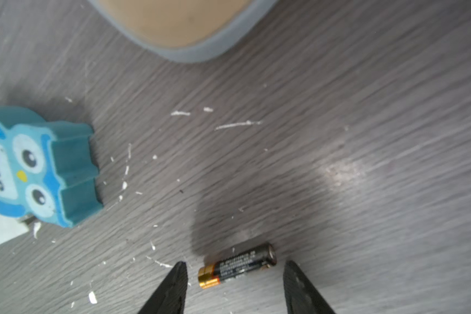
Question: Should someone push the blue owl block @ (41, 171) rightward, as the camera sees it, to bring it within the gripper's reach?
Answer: yes

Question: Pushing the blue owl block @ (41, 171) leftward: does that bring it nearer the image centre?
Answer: no

